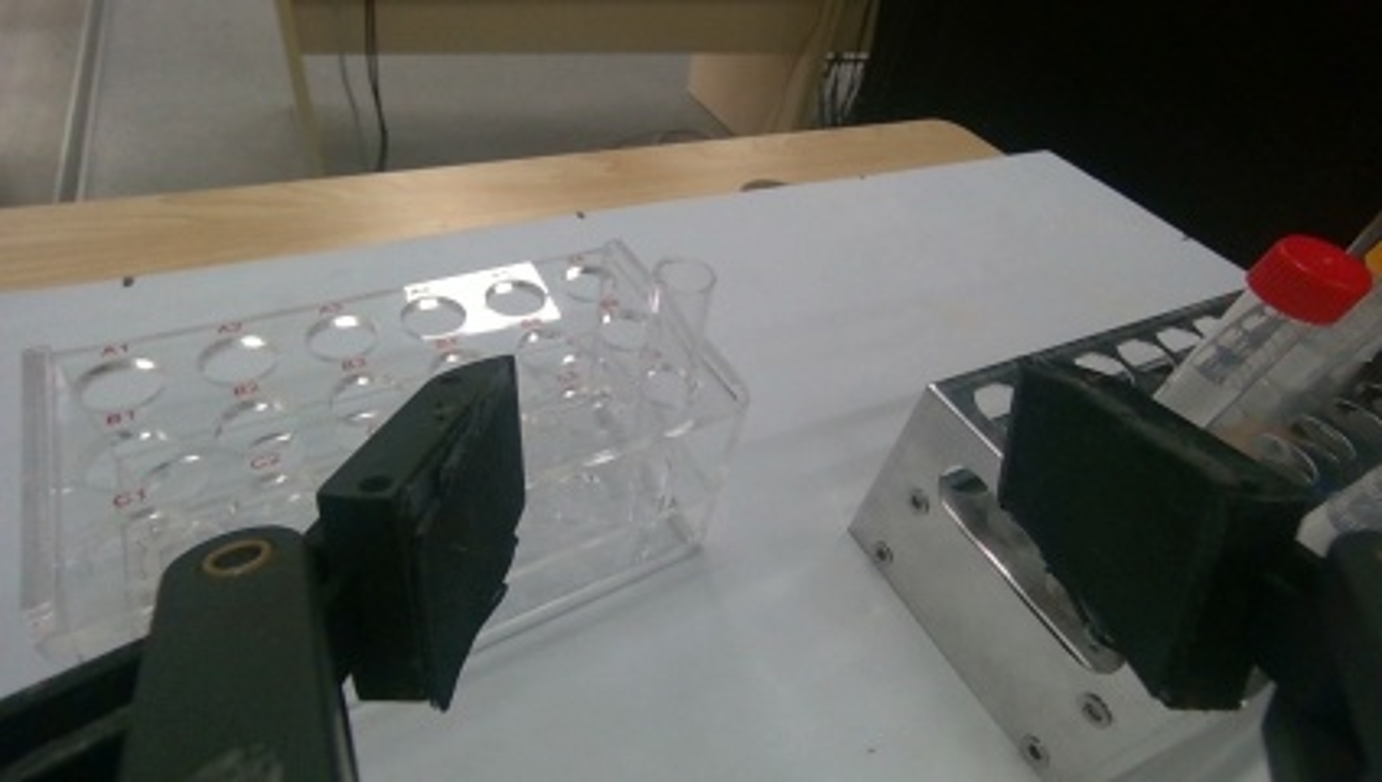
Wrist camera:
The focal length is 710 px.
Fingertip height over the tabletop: 12 cm.
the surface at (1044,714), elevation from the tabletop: 2 cm.
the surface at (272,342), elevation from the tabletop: 7 cm.
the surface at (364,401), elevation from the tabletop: 7 cm.
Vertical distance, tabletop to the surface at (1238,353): 11 cm.
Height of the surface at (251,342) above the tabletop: 7 cm.
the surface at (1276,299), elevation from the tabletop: 13 cm.
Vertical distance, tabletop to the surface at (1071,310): 0 cm.
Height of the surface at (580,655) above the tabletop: 0 cm.
